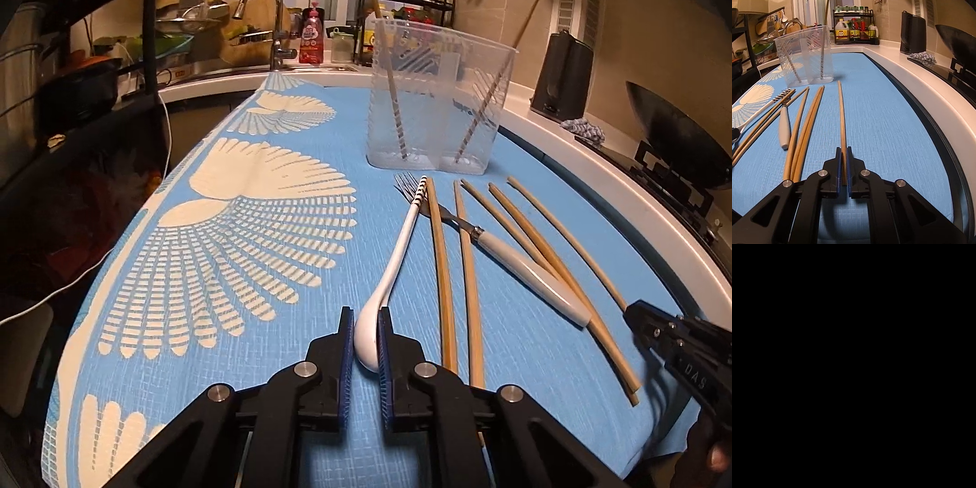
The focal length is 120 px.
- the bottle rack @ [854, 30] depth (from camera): 83.4 cm
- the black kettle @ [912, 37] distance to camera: 39.7 cm
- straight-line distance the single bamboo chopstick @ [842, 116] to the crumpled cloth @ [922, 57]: 49.8 cm
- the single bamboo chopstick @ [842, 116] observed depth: 17.5 cm
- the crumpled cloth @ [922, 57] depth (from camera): 40.0 cm
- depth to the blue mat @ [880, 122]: 17.0 cm
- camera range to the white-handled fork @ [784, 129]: 13.6 cm
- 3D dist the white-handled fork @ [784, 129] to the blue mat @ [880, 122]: 13.9 cm
